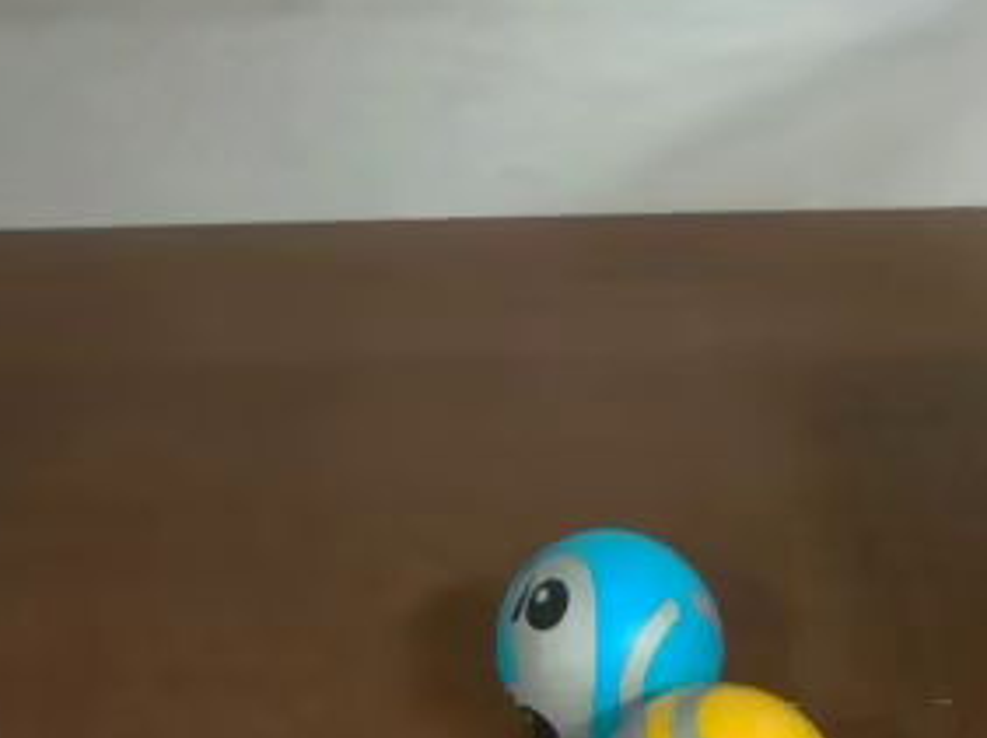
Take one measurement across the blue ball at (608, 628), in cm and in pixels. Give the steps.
Actual size ~ 5.6 cm
Opposite edges: (508, 694), (693, 574)
Size in the image = sqrt((693 - 508)**2 + (694 - 574)**2) = 221 px
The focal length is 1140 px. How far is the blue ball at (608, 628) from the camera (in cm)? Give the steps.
Depth = focal length * actual size / size in the image = 1140 * 5.6 / 221 = 28.9 cm
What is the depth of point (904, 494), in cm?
40.2
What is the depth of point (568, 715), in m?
0.28
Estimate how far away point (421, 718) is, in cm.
32.1
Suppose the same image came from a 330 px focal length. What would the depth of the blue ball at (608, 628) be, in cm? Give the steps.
Depth = focal length * actual size / size in the image = 330 * 5.6 / 221 = 8.4 cm
